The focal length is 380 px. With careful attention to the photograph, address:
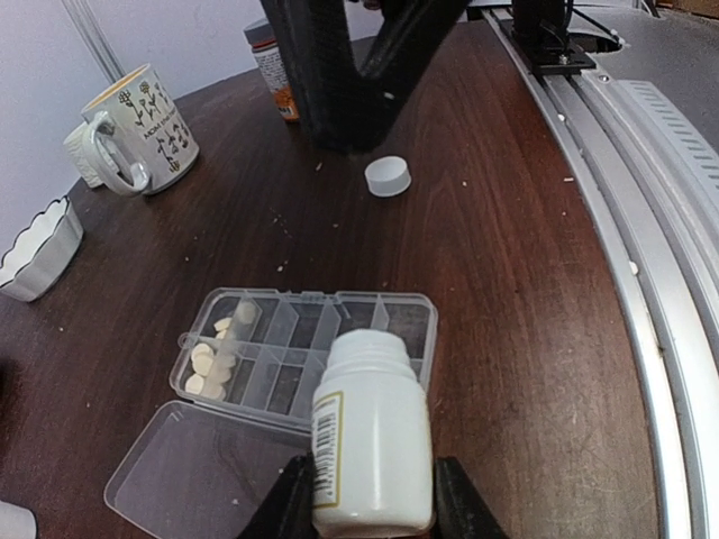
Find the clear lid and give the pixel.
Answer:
[191, 460]

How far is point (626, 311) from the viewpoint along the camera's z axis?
150 mm

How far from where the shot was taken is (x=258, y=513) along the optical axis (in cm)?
6.5

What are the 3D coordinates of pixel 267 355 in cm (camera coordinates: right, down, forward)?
(-5.1, 3.7, 18.2)

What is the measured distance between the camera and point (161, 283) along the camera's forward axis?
0.253 metres

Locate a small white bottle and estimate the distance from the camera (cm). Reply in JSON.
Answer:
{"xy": [373, 449], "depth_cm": 8.0}

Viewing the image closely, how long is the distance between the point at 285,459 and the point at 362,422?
0.282 ft

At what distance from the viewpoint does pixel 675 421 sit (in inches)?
4.45

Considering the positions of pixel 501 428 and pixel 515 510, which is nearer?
pixel 515 510

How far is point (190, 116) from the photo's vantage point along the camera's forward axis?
496 mm

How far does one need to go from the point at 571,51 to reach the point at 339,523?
44.0 centimetres

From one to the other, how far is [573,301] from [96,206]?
1.728ft

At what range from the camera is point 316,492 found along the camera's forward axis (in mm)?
78

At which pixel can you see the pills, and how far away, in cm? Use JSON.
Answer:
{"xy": [202, 359], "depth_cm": 18.3}

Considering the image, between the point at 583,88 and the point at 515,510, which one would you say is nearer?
the point at 515,510

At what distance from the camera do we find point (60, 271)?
0.314m

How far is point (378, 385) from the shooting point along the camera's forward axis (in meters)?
0.093

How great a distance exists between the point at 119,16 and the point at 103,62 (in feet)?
0.359

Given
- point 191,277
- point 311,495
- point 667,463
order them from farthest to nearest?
point 191,277 → point 667,463 → point 311,495

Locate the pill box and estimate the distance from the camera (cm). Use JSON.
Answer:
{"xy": [382, 314], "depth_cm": 17.7}

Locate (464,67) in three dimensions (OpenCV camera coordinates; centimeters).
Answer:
(10.0, -22.6, 35.0)
